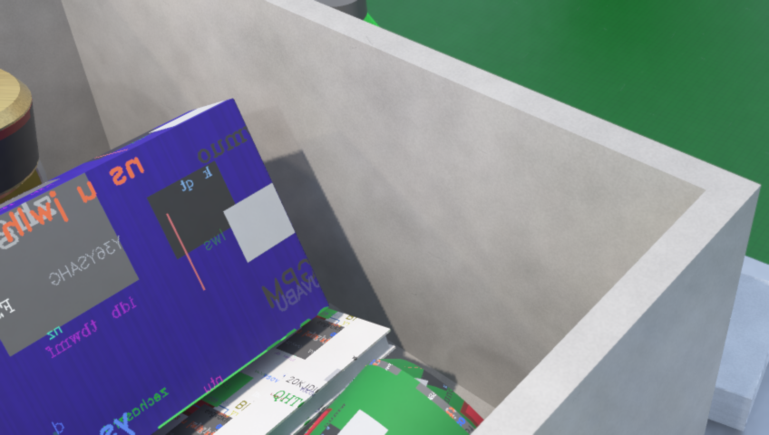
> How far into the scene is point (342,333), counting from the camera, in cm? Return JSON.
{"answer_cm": 41.3}
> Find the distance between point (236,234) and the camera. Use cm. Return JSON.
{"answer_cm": 39.0}
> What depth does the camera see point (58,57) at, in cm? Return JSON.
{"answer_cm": 53.1}
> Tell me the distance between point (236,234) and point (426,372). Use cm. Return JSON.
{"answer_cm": 9.8}
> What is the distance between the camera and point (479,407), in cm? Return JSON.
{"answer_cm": 44.3}
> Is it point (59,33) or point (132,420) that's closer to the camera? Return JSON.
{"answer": "point (132,420)"}
